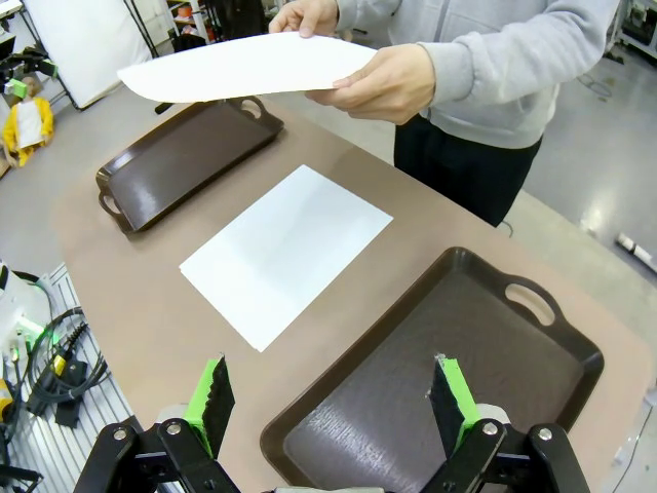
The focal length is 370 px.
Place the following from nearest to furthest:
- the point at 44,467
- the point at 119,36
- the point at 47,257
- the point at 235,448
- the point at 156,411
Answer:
1. the point at 235,448
2. the point at 156,411
3. the point at 44,467
4. the point at 47,257
5. the point at 119,36

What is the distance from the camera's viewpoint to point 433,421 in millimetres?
413

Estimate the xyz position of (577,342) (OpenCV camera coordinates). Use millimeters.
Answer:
(337, 116, 423)

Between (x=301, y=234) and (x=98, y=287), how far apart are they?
392 mm

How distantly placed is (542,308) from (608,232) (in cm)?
160.2

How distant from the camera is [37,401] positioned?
1.897ft

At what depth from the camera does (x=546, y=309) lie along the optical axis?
1.533 feet

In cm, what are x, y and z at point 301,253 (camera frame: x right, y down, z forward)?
(-4.8, -0.7, 57.7)

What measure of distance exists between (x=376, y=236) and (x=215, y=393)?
48.5 cm

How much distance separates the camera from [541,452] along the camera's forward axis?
0.077 meters

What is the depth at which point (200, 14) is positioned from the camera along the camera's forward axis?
246.8cm

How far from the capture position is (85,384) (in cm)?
60.1

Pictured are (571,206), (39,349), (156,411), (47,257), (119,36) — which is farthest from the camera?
(119,36)

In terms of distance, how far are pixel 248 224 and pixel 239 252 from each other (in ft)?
0.188

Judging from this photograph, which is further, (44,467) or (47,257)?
(47,257)

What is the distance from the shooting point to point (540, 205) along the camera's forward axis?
1.700 m

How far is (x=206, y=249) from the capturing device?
0.604m

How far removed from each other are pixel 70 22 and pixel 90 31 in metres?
0.256

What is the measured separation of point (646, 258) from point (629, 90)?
2.070 metres

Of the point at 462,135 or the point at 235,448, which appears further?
the point at 462,135

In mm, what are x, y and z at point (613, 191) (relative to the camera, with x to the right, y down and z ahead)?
(1650, -389, 1708)

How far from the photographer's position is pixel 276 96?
8.093 ft
